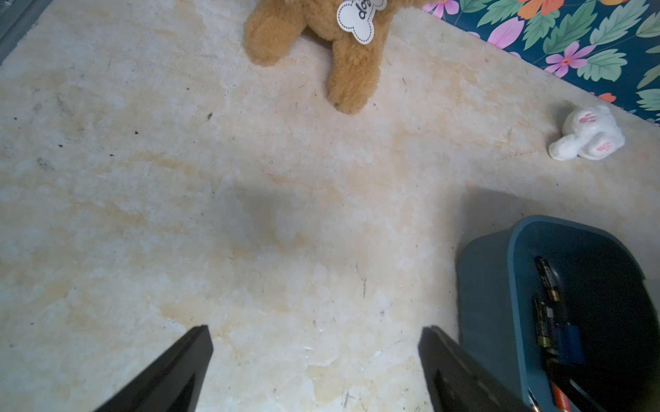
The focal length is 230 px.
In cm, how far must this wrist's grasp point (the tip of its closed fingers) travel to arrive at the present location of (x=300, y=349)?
11.2

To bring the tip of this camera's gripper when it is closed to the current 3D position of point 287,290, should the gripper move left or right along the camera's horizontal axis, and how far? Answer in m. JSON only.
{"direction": "left", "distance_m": 0.029}

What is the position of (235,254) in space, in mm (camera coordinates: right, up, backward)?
(-73, -38, -196)

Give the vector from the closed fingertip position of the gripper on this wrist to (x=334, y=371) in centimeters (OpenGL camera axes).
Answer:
(1.1, -7.7, -9.6)

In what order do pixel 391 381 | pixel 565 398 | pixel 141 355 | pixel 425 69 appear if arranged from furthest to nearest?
pixel 425 69
pixel 565 398
pixel 391 381
pixel 141 355

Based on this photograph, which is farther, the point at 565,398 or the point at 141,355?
the point at 565,398

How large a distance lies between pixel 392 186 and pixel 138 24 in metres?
0.302

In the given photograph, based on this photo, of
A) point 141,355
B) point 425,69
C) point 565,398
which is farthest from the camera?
point 425,69

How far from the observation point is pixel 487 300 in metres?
0.197

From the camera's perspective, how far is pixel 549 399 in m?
0.228

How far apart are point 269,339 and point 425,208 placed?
196 millimetres

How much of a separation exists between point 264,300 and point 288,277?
2.6 cm

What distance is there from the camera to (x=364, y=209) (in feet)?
0.773

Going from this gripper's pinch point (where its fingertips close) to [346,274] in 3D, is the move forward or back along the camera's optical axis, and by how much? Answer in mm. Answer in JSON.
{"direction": "forward", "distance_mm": 119}

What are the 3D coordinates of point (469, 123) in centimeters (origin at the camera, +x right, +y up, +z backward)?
(19.9, 10.5, -31.0)

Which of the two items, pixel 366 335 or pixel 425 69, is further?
pixel 425 69

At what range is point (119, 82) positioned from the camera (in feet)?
0.694

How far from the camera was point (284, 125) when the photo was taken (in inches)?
9.41

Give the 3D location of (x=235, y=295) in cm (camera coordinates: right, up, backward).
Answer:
(-7.0, -6.8, -18.8)

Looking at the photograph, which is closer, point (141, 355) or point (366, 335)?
point (141, 355)

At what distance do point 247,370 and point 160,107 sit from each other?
0.227 m

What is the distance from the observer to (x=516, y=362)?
163mm

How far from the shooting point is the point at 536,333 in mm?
242

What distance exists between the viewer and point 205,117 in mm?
222

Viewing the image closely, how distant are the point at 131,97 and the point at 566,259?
47.4cm

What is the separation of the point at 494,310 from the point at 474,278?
31 millimetres

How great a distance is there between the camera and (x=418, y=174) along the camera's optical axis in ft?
0.866
